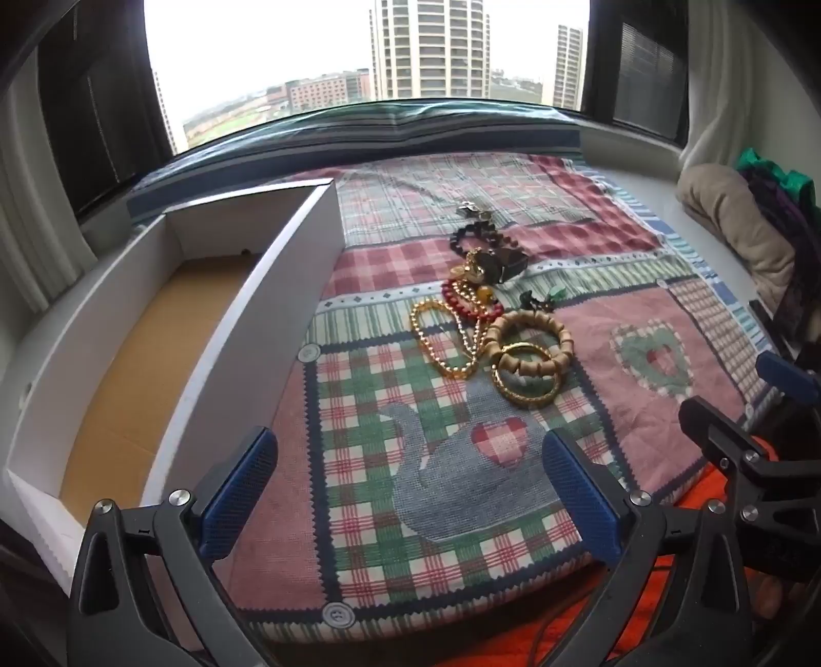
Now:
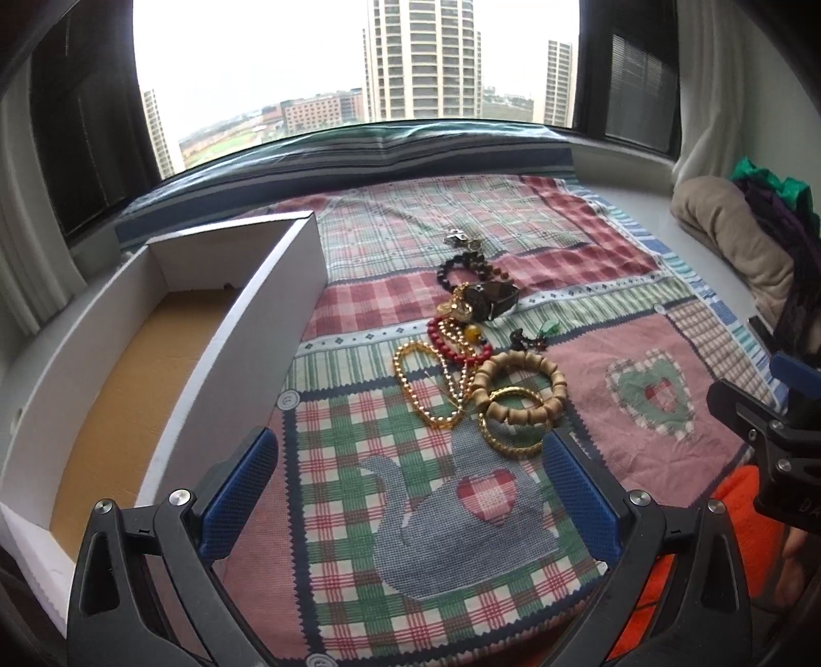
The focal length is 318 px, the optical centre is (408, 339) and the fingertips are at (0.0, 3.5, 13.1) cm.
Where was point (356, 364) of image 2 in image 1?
[375, 320]
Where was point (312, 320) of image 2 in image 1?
[330, 281]
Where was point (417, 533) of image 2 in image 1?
[435, 475]
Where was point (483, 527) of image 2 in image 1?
[497, 470]
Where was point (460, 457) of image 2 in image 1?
[474, 404]
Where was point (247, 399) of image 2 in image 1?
[268, 356]
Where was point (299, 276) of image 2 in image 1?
[317, 242]
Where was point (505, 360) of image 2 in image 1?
[515, 318]
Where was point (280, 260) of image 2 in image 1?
[300, 227]
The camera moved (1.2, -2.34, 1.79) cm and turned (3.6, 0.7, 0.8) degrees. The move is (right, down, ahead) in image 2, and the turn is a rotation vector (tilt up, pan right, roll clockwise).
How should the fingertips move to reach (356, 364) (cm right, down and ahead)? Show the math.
Same point in image 1: (375, 320)
Lens distortion: small
With the camera's turn undone = (375, 320) rotated by (-3.6, -0.7, -0.8) degrees = (371, 340)
Shift in y = 340 - 364 = -24 px
Pixels from centre = 340 - 339 = 1 px
Depth = (focal length × move down - pixels from centre × move ahead) / shift = (318 × (-2.34) - 1 × 1.79) / (-24) = (-744.12 - 1.79) / (-24) = -745.91 / (-24) = 31.1 cm
Right of the camera = (x - centre x) × depth / focal length = (356 - 408) × 31.1 / 318 = -5.1 cm
Down from the camera = (y - centre y) × depth / focal length = (364 - 339) × 31.1 / 318 = 2.4 cm
From the fingertips = (right, down, depth) - fingertips = (-5.1, 2.4, 31.1) - (0.0, 3.5, 13.1) = (-5.1, -1.1, 18.0) cm
Would the fingertips close on that exact spot? no
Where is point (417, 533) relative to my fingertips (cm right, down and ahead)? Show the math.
Same point in image 1: (435, 475)
Lens distortion: too large to triangulate
Estimated depth ≈ 19.5 cm
Right of the camera ≈ 0.7 cm
Down from the camera ≈ 13.7 cm
From the fingertips = (right, down, depth) - fingertips = (0.7, 13.7, 19.5) - (0.0, 3.5, 13.1) = (0.7, 10.2, 6.4) cm
Would the fingertips close on that exact spot? no
